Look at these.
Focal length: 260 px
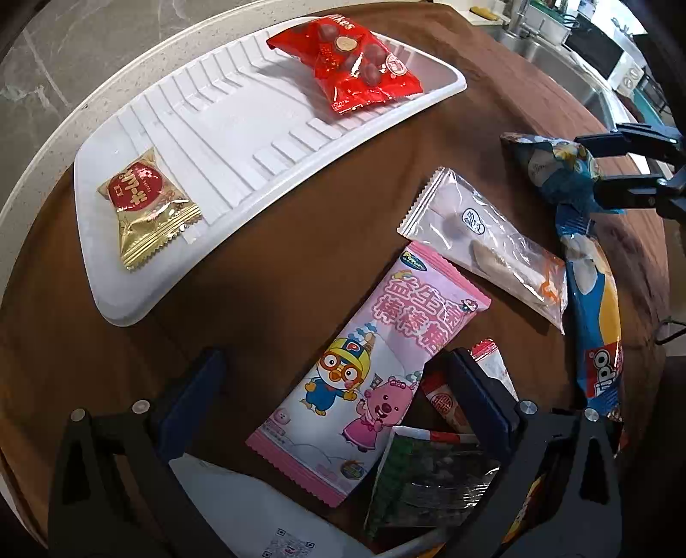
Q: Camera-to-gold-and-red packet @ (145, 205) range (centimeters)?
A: 11.0
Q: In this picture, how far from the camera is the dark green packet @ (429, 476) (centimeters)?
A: 7.4
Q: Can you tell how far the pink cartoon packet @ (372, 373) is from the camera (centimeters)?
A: 9.7
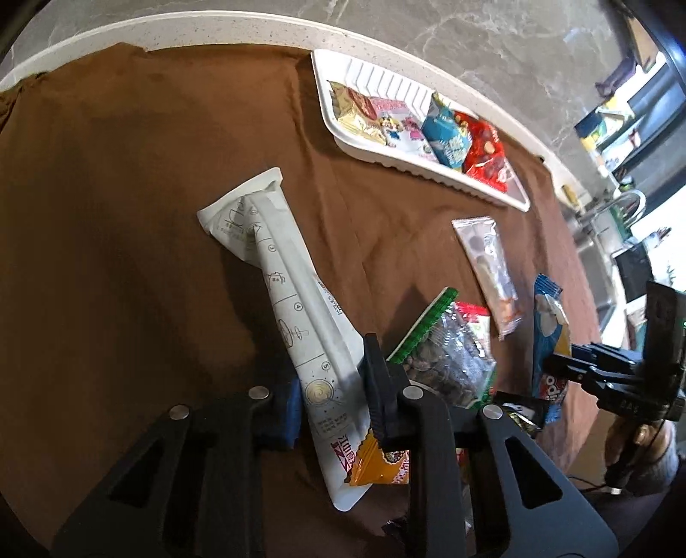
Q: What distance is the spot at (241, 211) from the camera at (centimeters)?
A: 12.4
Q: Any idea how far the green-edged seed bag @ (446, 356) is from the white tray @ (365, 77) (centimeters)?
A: 32.9
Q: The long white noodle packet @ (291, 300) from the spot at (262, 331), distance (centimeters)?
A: 4.2
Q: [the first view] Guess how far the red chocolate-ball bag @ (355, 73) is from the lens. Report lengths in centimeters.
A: 13.2
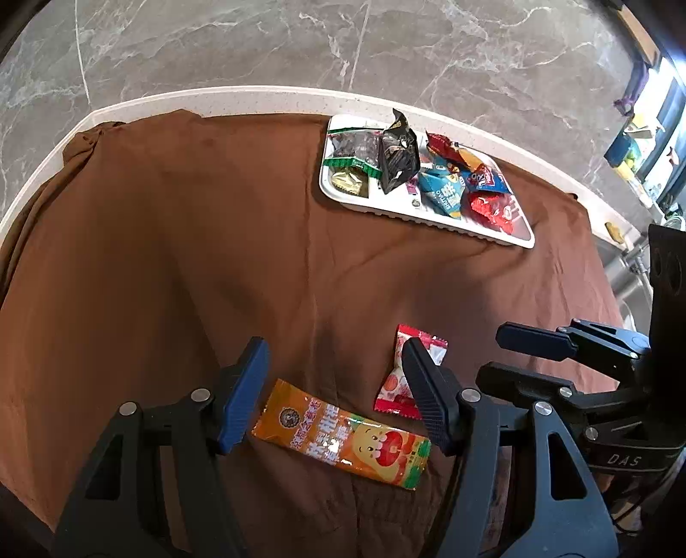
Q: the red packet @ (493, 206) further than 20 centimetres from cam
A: Yes.
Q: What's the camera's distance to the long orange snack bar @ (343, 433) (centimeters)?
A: 15.4
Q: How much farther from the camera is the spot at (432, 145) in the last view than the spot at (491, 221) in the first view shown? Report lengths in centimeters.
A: 16.8
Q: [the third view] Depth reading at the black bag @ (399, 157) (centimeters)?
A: 23.1
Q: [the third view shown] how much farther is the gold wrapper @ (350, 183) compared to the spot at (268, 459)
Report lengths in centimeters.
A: 13.2
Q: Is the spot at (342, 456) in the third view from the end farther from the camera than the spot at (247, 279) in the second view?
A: No.
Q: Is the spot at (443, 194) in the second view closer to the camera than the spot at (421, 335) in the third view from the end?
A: No.
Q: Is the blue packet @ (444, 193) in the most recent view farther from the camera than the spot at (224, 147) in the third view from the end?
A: Yes.
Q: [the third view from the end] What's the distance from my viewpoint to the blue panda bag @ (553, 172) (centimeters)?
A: 11.5
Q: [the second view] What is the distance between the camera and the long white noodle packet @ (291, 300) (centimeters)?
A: 9.5
